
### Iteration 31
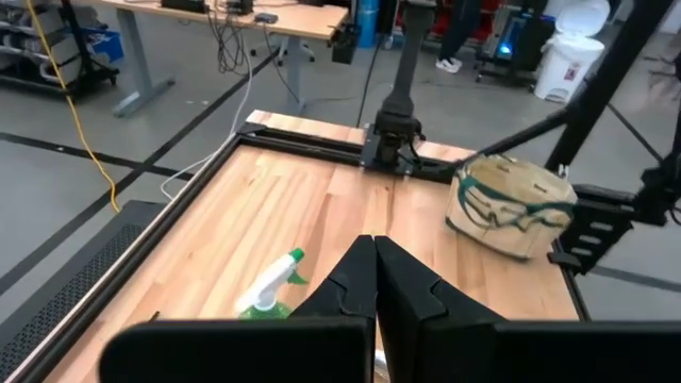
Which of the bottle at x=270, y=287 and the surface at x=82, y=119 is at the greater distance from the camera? My answer is the surface at x=82, y=119.
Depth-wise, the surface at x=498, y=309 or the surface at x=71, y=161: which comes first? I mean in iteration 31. It's the surface at x=498, y=309.

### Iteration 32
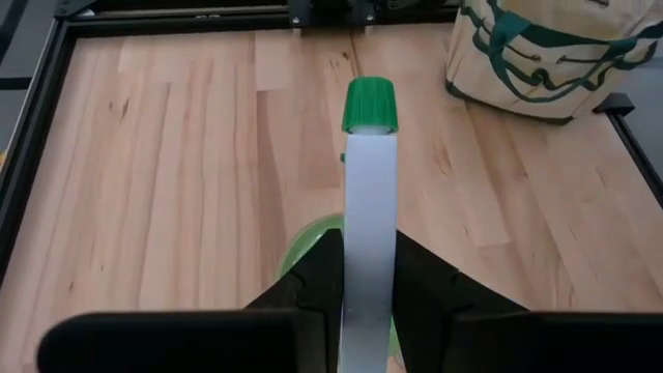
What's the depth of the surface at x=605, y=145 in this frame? I'd estimate 0.4 meters.
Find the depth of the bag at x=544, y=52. Somewhere near 0.3 meters.
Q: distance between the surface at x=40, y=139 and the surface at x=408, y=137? My estimate is 0.4 meters.
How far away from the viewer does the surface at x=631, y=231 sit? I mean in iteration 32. Close to 0.4 meters.

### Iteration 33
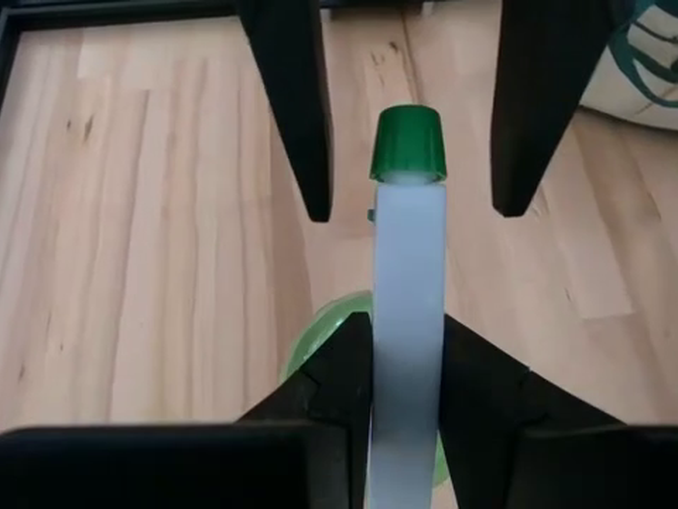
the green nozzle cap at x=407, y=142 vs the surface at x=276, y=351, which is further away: The surface at x=276, y=351, it's more distant.
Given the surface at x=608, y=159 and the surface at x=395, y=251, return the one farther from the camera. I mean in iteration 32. The more distant is the surface at x=608, y=159.
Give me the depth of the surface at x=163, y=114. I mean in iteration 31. 2.6 meters, roughly.

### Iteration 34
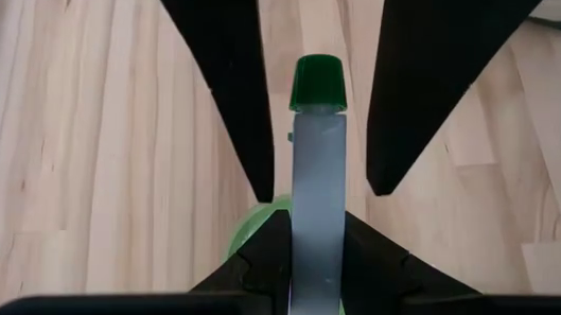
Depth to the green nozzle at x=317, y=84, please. 0.1 meters.
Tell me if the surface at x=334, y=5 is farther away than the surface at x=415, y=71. Yes

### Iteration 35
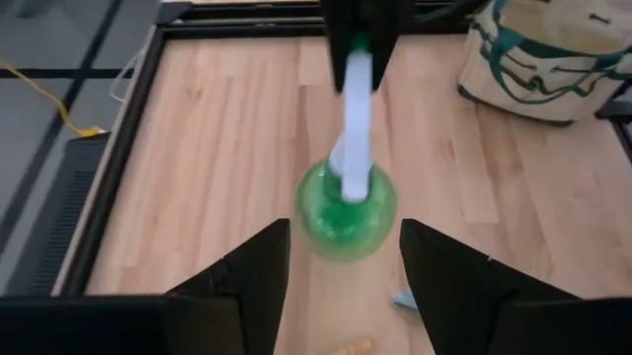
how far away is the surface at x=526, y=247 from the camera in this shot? The surface at x=526, y=247 sits about 0.4 meters away.
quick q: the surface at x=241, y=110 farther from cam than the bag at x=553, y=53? Yes
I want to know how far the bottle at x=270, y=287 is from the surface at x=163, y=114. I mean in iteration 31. Best guess: 2.7 meters.
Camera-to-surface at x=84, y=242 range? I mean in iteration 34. Its depth is about 0.3 meters.
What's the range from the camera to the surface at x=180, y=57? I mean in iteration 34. I'd say 0.4 meters.
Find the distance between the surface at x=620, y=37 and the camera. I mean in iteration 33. The camera is 0.3 meters from the surface at x=620, y=37.
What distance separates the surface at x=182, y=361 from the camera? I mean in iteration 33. Around 0.3 meters.
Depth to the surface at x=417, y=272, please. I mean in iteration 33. Looks like 0.1 meters.
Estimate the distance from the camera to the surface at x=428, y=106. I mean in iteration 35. Maybe 0.5 meters.
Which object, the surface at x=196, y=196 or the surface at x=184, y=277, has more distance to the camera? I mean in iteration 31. It would be the surface at x=196, y=196.
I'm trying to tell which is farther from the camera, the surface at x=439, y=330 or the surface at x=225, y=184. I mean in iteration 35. The farther one is the surface at x=225, y=184.
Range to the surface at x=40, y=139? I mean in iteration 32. It's roughly 0.4 meters from the lens.
